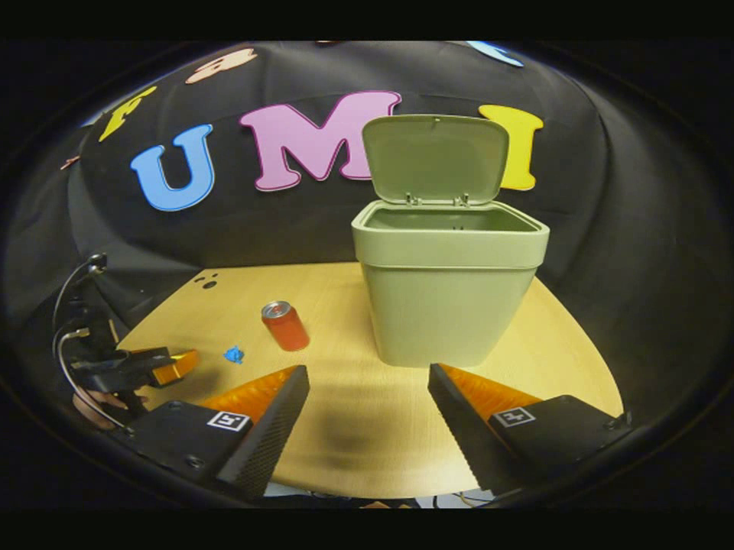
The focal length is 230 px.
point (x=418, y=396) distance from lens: 11.6 in
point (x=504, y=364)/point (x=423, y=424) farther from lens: point (x=504, y=364)
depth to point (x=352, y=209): 22.4 in
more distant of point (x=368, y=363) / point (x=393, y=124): point (x=368, y=363)
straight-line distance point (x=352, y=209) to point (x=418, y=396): 19.4 in
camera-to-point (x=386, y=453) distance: 8.1 in
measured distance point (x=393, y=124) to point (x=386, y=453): 20.6 in
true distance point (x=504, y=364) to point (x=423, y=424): 7.2 in
